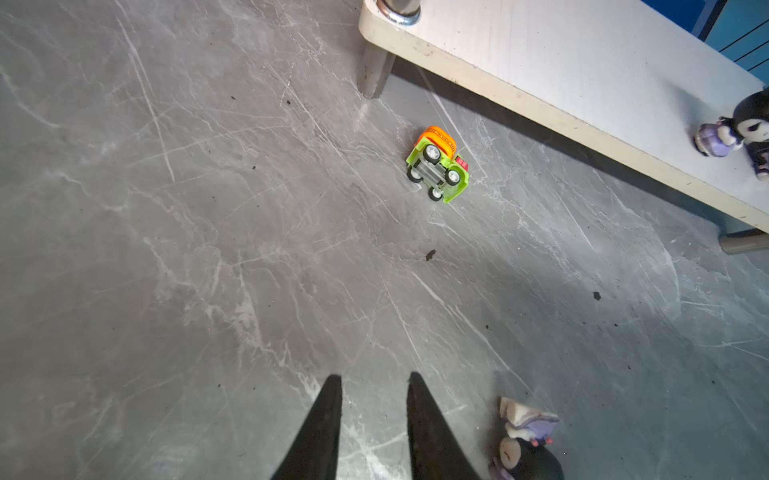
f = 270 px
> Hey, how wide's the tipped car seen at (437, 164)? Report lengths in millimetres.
48mm
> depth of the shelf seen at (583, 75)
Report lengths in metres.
0.212m
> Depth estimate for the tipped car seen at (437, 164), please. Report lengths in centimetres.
19.7cm
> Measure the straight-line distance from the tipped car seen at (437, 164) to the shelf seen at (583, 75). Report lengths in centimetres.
13.9cm
